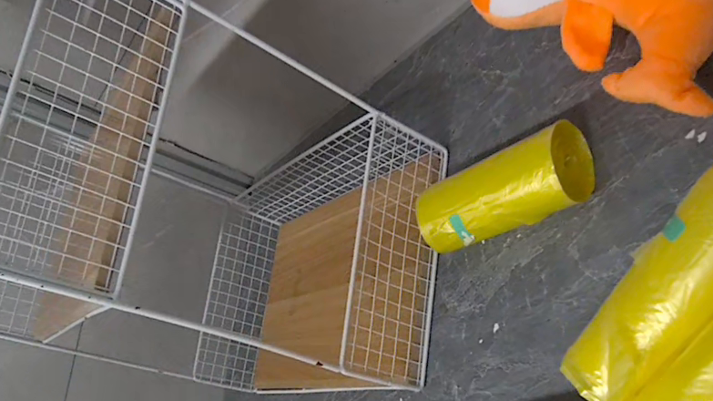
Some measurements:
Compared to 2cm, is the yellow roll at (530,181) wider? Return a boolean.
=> True
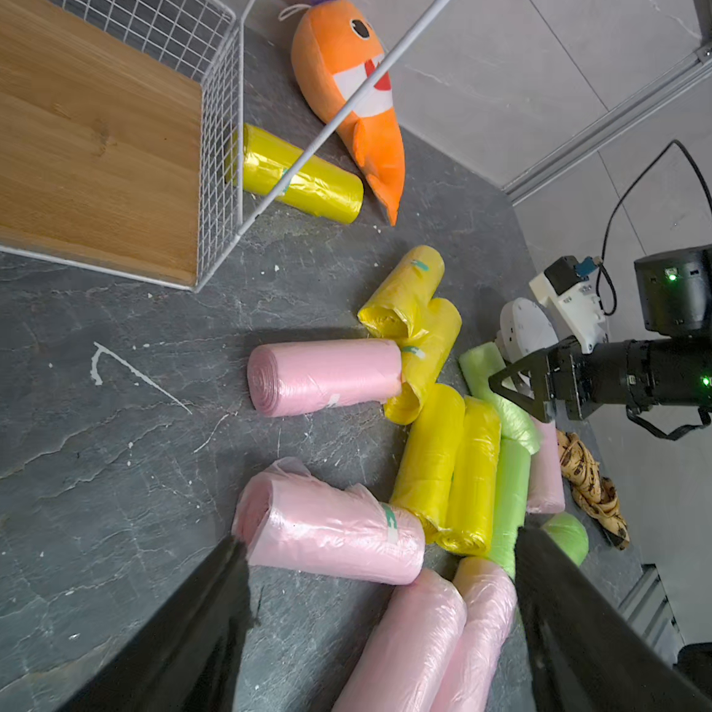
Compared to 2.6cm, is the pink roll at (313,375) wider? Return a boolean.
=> True
